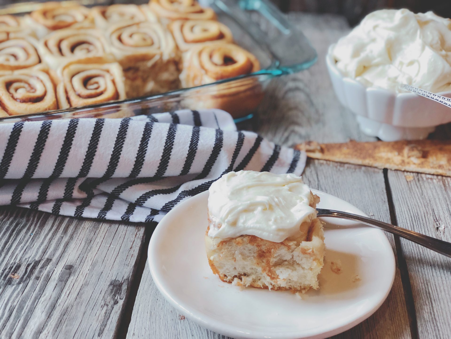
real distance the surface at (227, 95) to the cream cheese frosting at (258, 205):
206 mm
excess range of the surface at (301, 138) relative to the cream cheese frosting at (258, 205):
183 mm
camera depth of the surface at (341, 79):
565 mm
